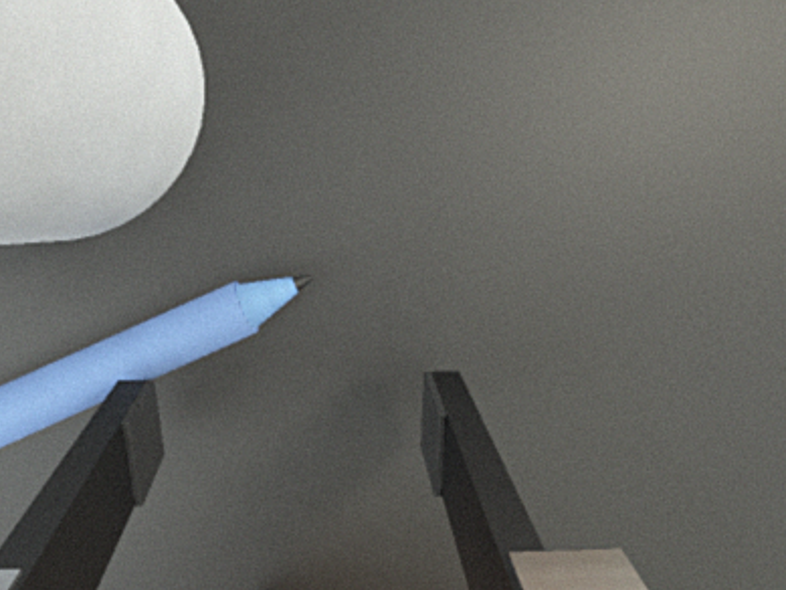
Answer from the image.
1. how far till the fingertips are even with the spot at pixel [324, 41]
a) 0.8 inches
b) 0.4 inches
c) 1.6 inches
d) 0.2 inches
c
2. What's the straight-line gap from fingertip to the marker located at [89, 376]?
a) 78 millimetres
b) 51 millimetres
b
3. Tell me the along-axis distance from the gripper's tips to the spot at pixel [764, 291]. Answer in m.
0.023 metres.
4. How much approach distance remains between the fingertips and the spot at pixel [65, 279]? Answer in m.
0.021 metres.
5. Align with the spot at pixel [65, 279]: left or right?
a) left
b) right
a
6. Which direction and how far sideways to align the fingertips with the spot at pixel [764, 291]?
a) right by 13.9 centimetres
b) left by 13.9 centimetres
a
